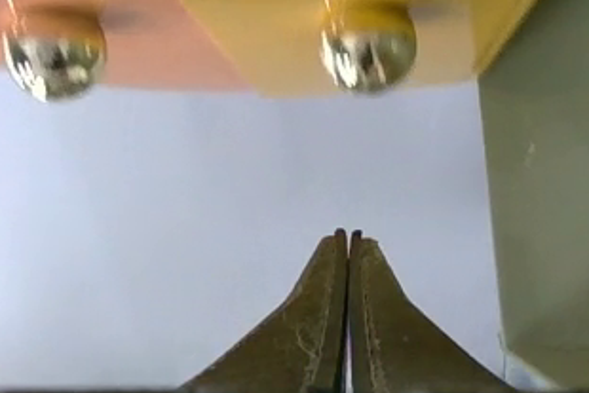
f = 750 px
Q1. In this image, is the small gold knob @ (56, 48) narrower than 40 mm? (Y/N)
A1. Y

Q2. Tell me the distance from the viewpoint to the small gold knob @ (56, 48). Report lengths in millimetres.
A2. 163

